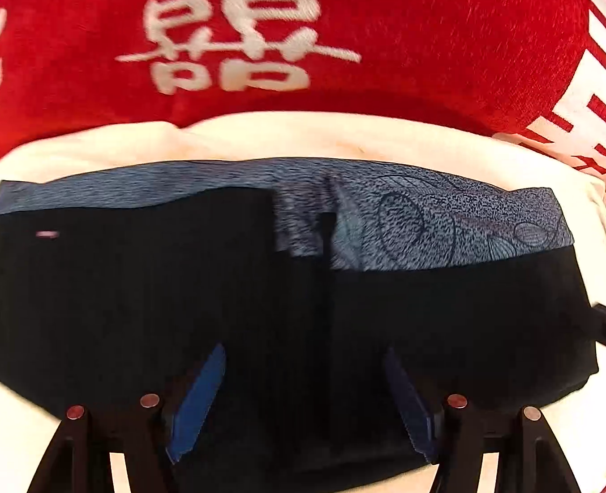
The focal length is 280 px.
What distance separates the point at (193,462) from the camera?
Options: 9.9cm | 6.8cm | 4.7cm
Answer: 9.9cm
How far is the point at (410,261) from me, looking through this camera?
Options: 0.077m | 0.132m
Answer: 0.132m
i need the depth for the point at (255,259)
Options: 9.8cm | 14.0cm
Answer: 14.0cm
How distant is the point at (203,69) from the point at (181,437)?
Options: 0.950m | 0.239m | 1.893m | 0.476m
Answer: 0.239m
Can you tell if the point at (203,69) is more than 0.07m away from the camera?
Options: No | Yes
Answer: Yes
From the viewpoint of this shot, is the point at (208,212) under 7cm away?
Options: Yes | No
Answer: No
